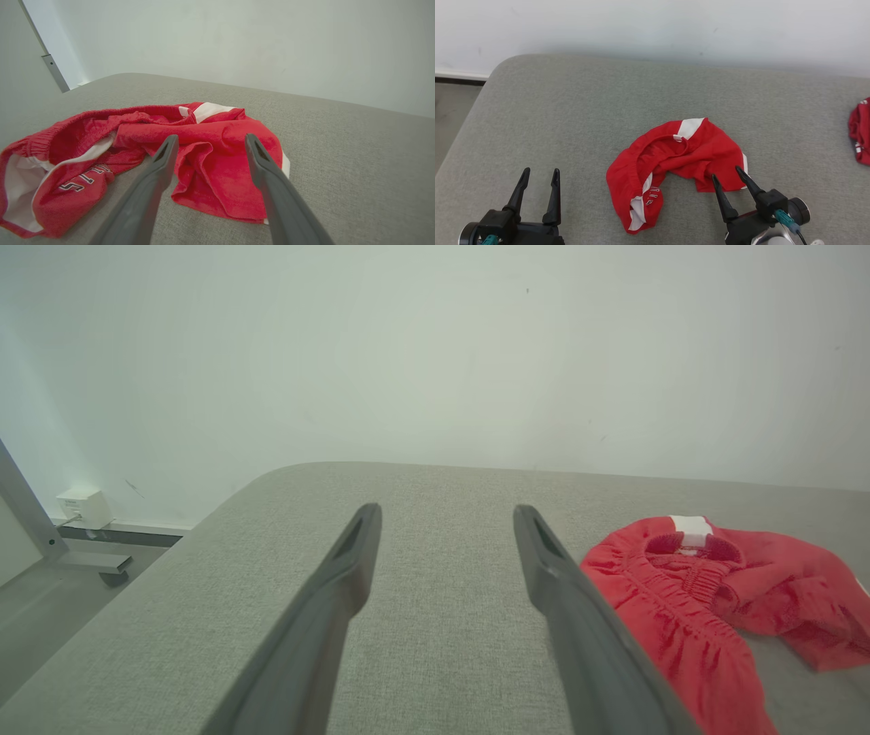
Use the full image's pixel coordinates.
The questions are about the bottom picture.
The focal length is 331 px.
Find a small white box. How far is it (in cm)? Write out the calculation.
Location: (82, 508)
Edge pixels: (74, 486), (97, 529)
Size in pixels = √((97 − 74)² + (529 − 486)²) = 49 px
Physical size ≈ 12.1 cm
Distance = focal length × physical size ÷ size in pixels = 331 × 12.1 ÷ 49 = 81.7 cm
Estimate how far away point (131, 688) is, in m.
0.204
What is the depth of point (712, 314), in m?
0.517
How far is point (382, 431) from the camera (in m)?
0.647
